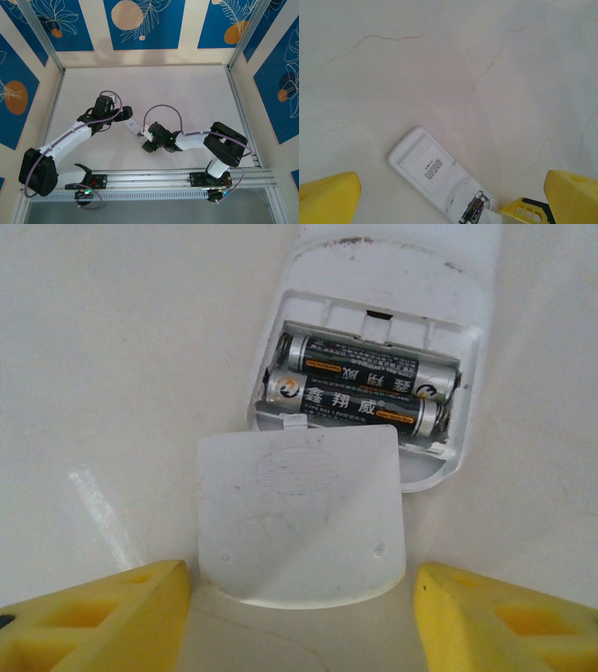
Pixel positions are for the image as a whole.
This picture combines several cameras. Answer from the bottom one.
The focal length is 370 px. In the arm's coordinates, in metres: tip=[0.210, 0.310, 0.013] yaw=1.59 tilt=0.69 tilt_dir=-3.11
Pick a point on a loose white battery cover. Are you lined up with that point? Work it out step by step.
Loose white battery cover: pixel (299, 514)
Spot straight below the gripper: (302, 579)
Offset right in the picture ≈ -0.001 m
Offset up in the picture ≈ 0.015 m
Picture right, in the arm's axes = (cos(yaw), sin(yaw)) = (cos(1.59), sin(1.59)) = (-0.019, 1.000)
Picture up, in the arm's axes = (-sin(yaw), cos(yaw)) = (-1.000, -0.019)
Move = offset right * picture right + offset up * picture up = -0.001 * (-0.019, 1.000) + 0.015 * (-1.000, -0.019) = (-0.015, -0.001) m
Goal = tip + move = (0.210, 0.310) + (-0.015, -0.001) = (0.195, 0.309) m
Length of the move = sqrt((-0.015)^2 + (-0.001)^2) = 0.015 m
Lined up (within 0.02 m)? 0.015 < 0.02, so yes
